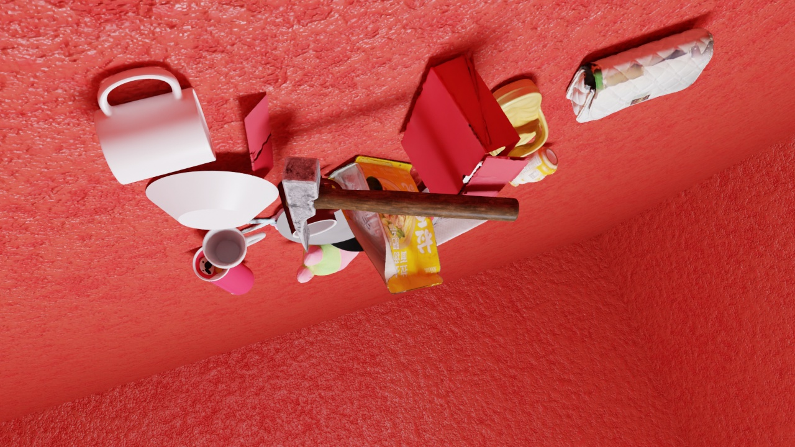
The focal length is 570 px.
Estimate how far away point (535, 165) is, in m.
1.18
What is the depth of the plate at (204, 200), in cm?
78.3
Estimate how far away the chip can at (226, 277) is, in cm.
115.5
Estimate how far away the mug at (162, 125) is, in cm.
54.3
